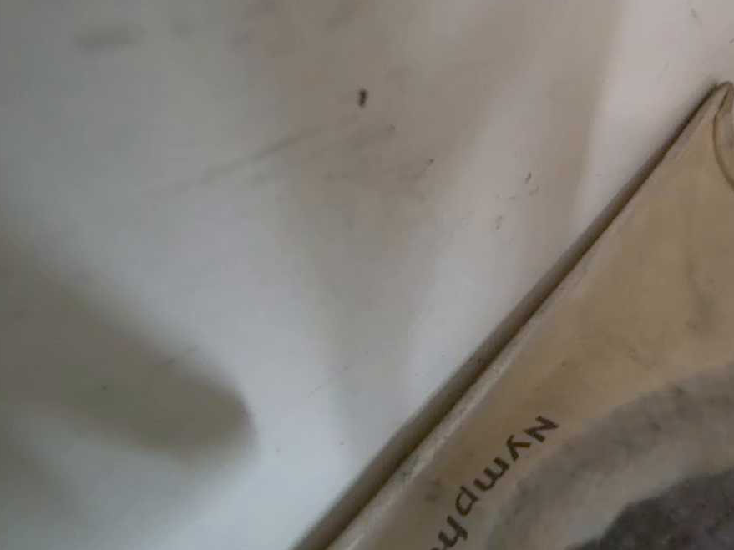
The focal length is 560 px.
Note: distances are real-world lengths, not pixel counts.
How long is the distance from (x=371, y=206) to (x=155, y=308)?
0.039m

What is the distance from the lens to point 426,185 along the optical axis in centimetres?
11.6

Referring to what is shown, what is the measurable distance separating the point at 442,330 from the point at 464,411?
39mm

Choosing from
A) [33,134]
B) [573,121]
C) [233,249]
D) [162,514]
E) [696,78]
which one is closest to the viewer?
[33,134]

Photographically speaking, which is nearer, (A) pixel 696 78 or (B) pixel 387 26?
(B) pixel 387 26

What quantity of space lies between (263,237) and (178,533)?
0.061 m

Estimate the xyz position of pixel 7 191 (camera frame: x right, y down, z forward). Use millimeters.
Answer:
(-37, -8, 72)

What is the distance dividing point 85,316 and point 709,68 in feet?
0.672

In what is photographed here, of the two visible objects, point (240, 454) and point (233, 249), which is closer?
point (233, 249)

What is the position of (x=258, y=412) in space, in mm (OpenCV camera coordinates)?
(-19, 25, 118)

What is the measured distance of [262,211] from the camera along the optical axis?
94 millimetres

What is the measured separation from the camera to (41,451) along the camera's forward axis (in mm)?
92

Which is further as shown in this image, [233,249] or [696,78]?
[696,78]

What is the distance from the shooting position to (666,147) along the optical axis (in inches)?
7.71

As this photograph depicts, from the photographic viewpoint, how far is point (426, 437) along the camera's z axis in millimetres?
174

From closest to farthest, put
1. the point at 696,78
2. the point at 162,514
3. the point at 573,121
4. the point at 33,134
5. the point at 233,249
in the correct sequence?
the point at 33,134
the point at 233,249
the point at 162,514
the point at 573,121
the point at 696,78

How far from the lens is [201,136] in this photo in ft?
0.269

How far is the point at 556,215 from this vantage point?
0.162 metres

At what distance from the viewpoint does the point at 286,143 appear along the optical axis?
0.091m

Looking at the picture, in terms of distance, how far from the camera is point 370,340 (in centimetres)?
13.0

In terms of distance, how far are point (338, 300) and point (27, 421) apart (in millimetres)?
49

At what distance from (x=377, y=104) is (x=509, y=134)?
41mm

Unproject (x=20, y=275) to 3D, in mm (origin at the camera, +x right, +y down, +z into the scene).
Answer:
(-38, 0, 78)
